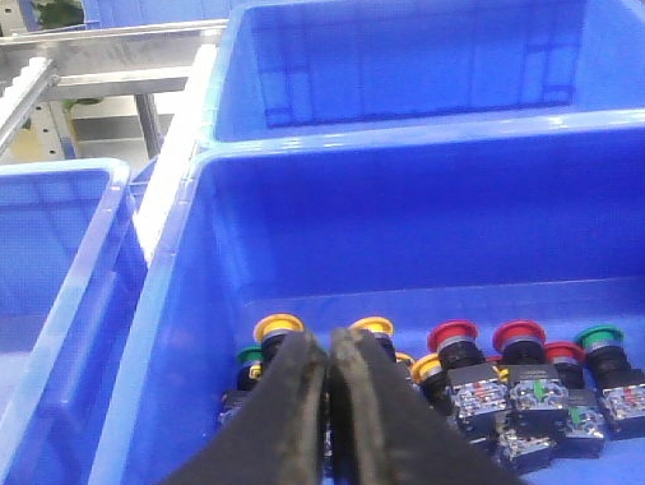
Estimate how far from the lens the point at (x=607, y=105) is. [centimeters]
The point at (x=607, y=105) sits about 67.8 centimeters away.
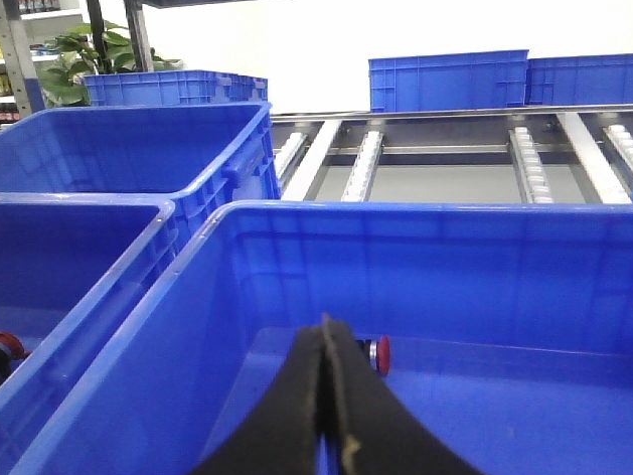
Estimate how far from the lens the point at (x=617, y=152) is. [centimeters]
The point at (x=617, y=152) sits about 91.6 centimeters away.
